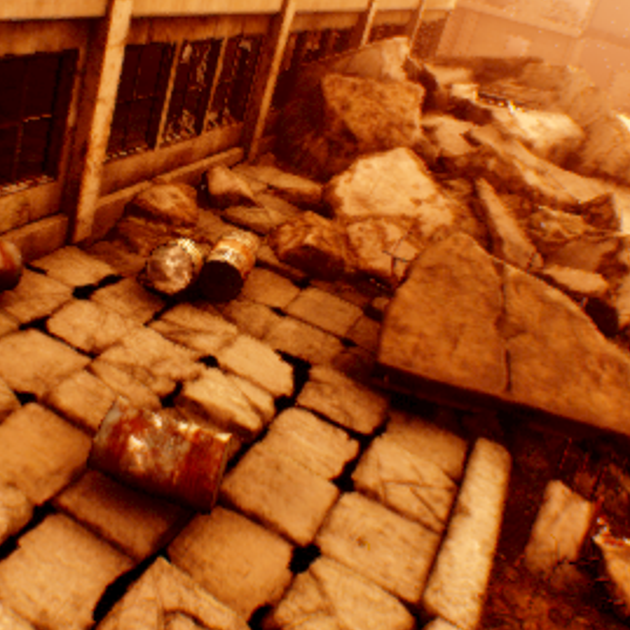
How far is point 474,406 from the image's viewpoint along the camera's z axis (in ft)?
25.8

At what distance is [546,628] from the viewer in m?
6.26

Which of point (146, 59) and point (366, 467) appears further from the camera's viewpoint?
point (146, 59)

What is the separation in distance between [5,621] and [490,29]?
37.9 metres

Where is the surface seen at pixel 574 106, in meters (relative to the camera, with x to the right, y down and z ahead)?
(5.80, -4.86, 17.58)

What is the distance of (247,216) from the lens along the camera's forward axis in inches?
430

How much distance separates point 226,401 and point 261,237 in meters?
4.17

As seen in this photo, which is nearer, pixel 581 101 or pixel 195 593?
pixel 195 593

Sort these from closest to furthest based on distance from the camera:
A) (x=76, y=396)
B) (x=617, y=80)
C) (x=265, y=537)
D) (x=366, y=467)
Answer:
(x=265, y=537) → (x=76, y=396) → (x=366, y=467) → (x=617, y=80)

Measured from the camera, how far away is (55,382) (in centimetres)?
651

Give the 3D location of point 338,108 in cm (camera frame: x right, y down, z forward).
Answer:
(38, -373, 1318)

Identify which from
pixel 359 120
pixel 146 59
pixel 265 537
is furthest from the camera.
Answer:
pixel 146 59

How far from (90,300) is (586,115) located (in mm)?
15147

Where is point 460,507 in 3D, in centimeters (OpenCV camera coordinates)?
(113, 152, 675)

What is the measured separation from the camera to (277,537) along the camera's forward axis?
5.85m

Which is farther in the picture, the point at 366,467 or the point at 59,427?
the point at 366,467

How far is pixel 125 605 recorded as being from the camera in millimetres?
4812

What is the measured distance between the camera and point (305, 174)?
13.3m

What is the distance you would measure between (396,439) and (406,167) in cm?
538

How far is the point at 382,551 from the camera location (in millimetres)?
6055

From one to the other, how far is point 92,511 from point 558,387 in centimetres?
476

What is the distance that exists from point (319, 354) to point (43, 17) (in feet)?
15.2

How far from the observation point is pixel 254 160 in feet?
42.1
